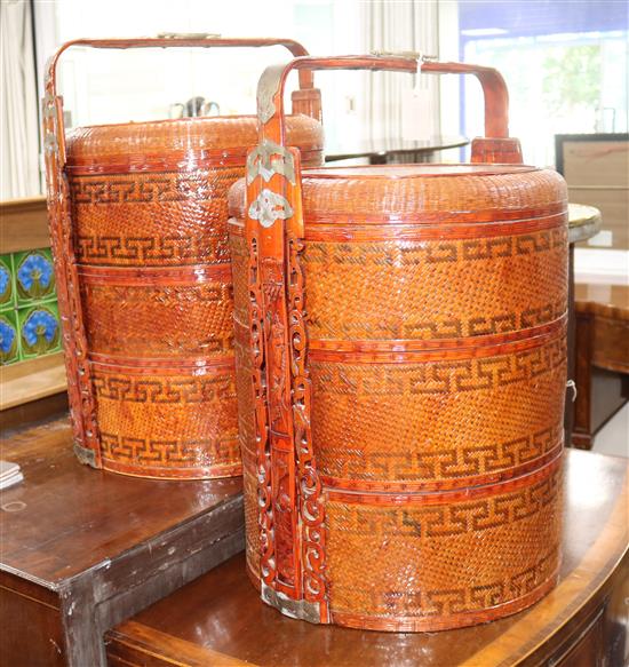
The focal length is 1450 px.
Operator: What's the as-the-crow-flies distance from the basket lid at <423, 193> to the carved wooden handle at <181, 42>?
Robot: 0.70 meters.
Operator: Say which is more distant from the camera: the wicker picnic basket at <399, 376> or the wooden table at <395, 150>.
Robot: The wooden table.
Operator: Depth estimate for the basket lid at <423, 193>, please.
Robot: 1.96 meters.
